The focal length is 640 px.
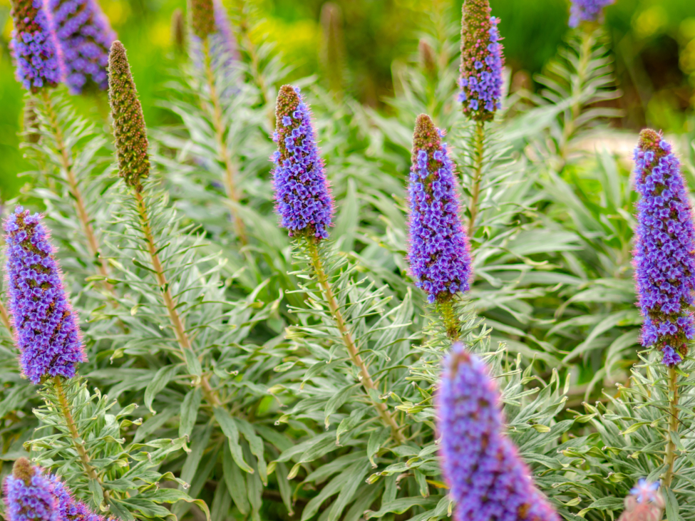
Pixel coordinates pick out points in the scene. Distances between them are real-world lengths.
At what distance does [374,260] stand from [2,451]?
8.77ft

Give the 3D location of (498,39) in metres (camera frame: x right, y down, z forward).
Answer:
(0.81, -1.19, 3.45)

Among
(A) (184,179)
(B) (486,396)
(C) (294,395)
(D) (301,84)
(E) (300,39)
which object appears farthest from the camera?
(E) (300,39)

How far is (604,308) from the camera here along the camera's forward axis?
15.1ft

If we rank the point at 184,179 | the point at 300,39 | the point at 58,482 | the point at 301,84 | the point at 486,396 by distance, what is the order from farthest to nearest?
the point at 300,39 > the point at 184,179 > the point at 301,84 > the point at 58,482 > the point at 486,396

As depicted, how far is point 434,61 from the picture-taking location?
5657 millimetres

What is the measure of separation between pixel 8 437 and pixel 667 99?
10.4 m

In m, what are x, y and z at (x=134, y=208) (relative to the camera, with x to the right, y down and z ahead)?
(-1.06, -0.26, 3.16)

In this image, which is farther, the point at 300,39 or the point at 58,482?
the point at 300,39

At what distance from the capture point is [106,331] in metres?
4.18

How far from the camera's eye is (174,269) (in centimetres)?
344

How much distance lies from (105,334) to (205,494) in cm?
125

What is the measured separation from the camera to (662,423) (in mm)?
3041

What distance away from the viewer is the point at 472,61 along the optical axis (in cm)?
335

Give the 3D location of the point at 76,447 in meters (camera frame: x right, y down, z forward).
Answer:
(-1.23, 0.85, 2.88)

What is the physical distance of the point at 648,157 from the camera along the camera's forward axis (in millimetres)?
2461

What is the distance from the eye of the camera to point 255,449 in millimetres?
3512

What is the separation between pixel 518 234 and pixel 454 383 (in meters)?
3.31

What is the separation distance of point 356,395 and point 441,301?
103 centimetres

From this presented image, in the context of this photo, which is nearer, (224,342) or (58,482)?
(58,482)

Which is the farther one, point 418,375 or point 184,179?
point 184,179

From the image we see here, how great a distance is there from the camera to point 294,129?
8.69 feet

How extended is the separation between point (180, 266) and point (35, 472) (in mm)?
1445
